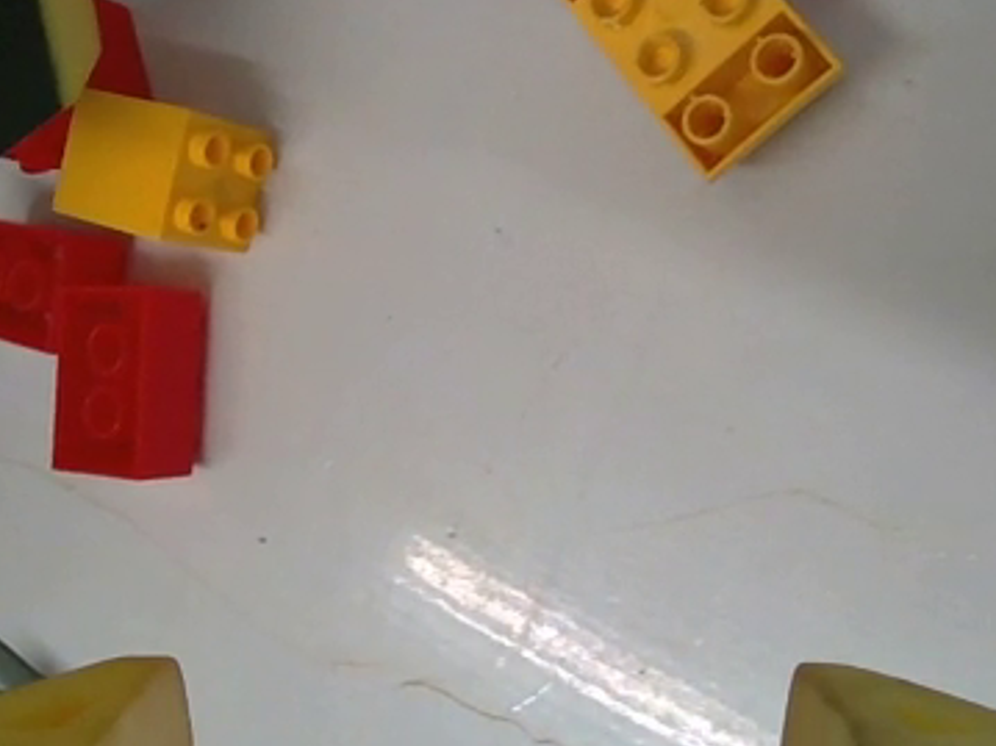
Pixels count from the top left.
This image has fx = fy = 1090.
To move the yellow brick near (686, 6) off the picture by the shortest route, should it be slid right or left?
=> Right
Taking max over x of the image's centre point and the yellow brick near (686, 6), which would be picked, the centre or the object?
=> The object
